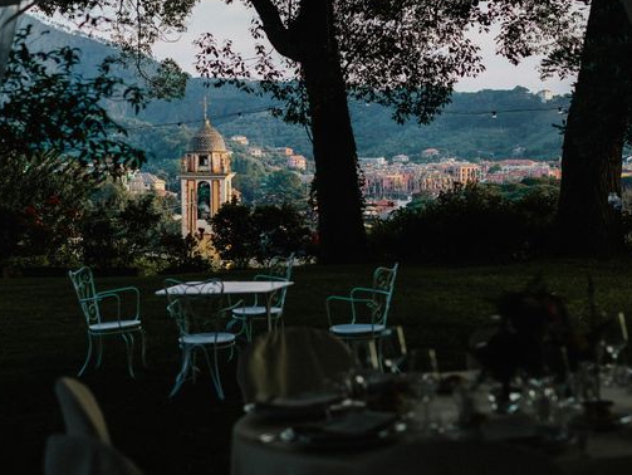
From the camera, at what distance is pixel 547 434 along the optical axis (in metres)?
2.63

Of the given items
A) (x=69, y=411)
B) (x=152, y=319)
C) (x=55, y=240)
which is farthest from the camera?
(x=55, y=240)

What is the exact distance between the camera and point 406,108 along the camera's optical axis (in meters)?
12.5

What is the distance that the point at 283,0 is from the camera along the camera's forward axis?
467 inches

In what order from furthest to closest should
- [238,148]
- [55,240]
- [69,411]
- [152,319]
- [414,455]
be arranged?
[238,148], [55,240], [152,319], [69,411], [414,455]

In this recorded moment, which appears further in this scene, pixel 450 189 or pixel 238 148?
pixel 238 148

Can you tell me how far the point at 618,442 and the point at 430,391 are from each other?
0.50m

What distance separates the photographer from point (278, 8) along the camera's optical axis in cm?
1187

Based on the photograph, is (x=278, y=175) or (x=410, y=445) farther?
(x=278, y=175)

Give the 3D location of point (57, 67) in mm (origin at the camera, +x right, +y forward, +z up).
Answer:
(-1839, 7818, 1210)

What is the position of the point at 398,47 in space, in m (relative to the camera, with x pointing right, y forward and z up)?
(0.91, 11.95, 2.09)

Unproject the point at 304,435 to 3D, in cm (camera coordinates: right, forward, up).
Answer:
(-3, 272, -49)

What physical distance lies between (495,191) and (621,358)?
9968 millimetres

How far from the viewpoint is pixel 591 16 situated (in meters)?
10.7

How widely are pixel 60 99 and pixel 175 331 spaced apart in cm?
288

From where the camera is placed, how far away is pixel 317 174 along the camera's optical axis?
12.5 meters

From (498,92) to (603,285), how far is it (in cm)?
900

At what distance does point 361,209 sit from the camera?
41.6ft

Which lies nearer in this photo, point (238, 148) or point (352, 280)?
point (352, 280)

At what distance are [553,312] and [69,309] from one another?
8.42 meters

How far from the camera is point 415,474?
2.22m

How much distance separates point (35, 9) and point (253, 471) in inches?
393

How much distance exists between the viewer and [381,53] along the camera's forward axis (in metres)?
11.9
